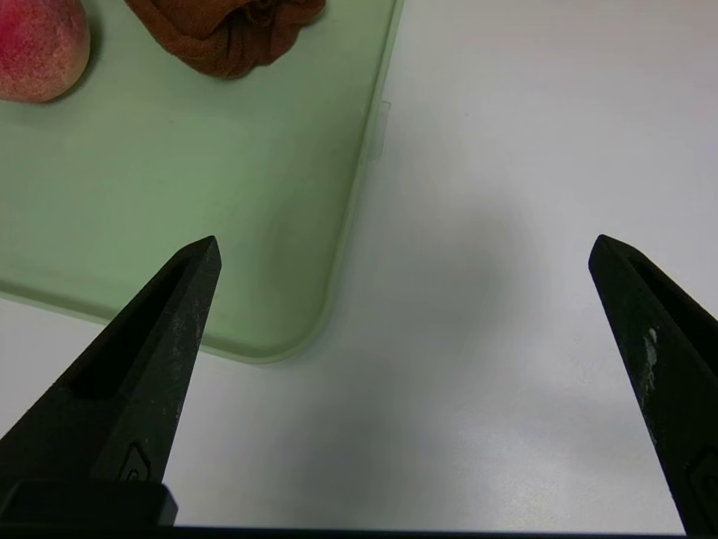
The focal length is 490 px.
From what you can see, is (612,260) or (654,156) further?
(654,156)

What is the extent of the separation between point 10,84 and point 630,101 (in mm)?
301

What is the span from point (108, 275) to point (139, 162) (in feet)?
0.205

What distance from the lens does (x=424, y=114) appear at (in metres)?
0.241

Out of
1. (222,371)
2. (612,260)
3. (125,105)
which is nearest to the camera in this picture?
(612,260)

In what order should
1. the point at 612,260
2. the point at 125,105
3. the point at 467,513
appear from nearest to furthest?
the point at 612,260 → the point at 467,513 → the point at 125,105

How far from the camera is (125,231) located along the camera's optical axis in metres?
0.257

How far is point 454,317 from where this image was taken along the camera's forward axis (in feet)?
0.732

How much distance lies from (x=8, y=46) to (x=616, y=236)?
294 mm

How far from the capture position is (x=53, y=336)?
0.845ft

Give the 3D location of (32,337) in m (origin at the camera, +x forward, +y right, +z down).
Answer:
(0.260, -0.176, 0.036)

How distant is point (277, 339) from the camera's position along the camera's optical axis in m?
0.234

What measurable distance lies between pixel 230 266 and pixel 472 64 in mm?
157

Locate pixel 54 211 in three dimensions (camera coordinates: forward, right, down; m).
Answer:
(0.266, -0.167, -0.032)

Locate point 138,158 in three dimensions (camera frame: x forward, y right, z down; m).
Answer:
(0.262, -0.119, -0.060)

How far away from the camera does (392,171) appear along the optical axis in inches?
9.41

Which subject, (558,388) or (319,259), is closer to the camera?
(558,388)

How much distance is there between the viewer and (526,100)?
23.3cm

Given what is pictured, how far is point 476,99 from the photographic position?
237 mm

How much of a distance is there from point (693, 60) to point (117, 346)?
0.870 feet

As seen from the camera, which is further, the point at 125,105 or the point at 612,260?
the point at 125,105

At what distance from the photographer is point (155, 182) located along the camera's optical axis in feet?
0.847

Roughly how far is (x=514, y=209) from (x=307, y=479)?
15.8 centimetres
